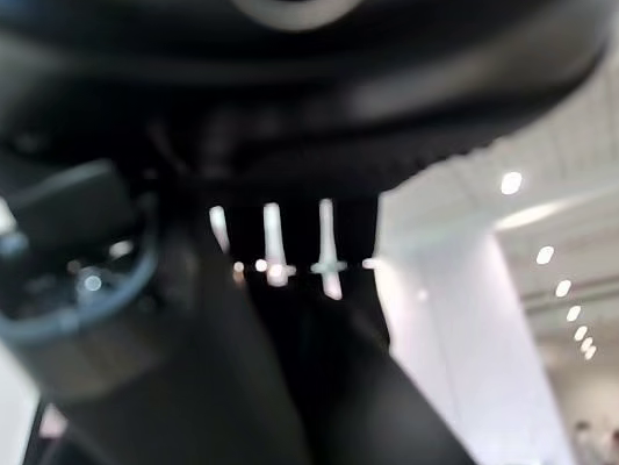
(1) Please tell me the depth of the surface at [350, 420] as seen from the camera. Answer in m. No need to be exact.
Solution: 0.09
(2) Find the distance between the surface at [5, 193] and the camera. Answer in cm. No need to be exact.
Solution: 5
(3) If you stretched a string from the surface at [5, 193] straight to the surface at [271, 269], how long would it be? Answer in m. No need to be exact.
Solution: 0.08
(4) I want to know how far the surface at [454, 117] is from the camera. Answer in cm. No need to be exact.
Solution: 6
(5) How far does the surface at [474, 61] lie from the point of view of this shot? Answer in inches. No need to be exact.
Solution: 2
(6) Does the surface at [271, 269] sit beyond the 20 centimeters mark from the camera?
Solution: no
